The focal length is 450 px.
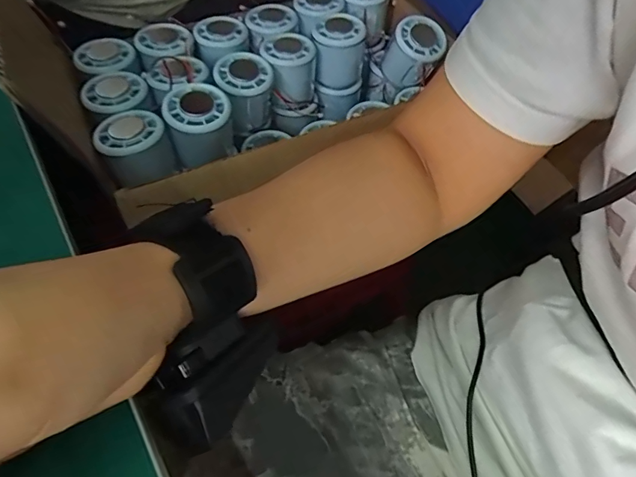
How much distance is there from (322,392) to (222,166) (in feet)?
0.659

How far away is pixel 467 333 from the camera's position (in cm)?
34.5

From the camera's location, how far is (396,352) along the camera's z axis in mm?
379

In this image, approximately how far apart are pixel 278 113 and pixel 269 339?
334 mm

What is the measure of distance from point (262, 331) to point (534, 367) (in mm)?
170

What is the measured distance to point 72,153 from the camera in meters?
0.328

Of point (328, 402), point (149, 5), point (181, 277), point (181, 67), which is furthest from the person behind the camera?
point (149, 5)

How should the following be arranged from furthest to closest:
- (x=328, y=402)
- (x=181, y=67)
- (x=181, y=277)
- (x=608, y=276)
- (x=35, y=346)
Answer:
(x=181, y=67) > (x=328, y=402) > (x=608, y=276) > (x=181, y=277) > (x=35, y=346)

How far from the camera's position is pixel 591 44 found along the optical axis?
0.217 m

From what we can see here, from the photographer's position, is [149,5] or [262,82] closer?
[262,82]

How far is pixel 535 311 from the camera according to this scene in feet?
0.988

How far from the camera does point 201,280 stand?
17.5cm

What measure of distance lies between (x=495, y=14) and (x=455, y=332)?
22.1 centimetres

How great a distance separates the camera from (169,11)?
2.035ft

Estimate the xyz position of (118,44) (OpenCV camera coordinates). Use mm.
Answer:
(-201, -196, 456)

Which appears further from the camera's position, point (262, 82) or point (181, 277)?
point (262, 82)

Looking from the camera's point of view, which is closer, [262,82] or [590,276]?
[590,276]

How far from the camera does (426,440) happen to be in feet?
1.098

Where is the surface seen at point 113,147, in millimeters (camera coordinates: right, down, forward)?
(-165, -73, 365)

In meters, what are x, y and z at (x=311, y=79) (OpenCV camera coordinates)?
(-0.007, -0.171, 0.490)

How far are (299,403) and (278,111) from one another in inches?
12.23

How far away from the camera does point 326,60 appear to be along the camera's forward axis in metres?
0.485

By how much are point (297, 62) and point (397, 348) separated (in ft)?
0.968
